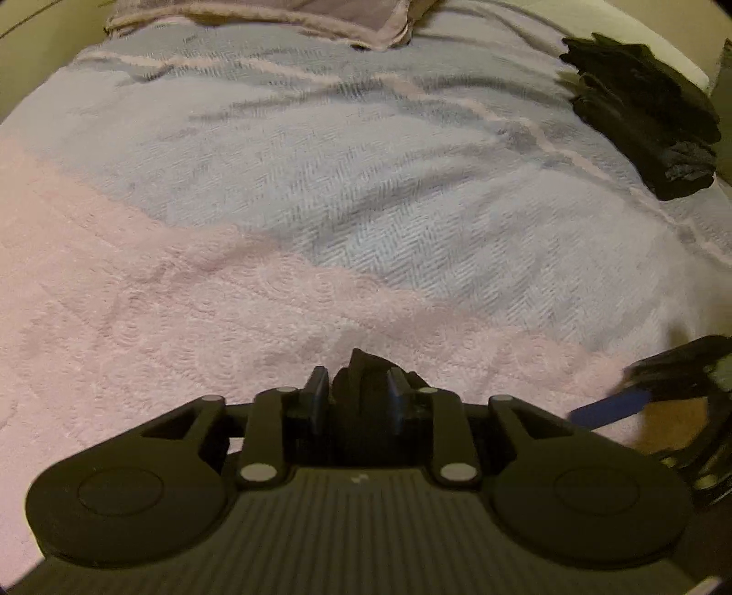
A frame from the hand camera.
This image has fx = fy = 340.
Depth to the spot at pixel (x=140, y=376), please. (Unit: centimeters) Around 15.8 cm.
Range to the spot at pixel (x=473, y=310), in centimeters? Estimated at 20.5 cm.
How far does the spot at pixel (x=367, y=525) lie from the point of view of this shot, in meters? 0.049 m from the camera.
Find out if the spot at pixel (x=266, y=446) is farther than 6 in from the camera no
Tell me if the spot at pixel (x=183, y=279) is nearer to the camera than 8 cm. no
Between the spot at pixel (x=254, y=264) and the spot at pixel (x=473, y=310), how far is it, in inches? 5.4 in
